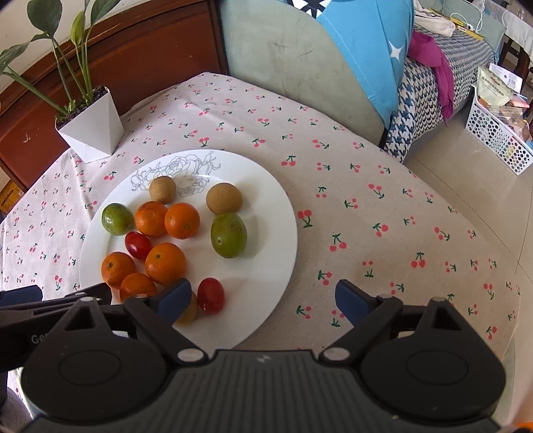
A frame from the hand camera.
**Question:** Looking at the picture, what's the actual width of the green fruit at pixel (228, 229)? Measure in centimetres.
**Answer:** 2.7 centimetres.

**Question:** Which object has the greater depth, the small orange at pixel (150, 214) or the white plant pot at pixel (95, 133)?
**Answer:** The white plant pot.

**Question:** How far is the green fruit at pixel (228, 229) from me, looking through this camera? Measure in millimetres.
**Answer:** 176 millimetres.

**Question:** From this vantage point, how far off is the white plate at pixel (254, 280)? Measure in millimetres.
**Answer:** 175 millimetres.

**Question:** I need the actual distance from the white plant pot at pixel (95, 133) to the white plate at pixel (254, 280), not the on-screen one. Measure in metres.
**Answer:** 0.277 metres.

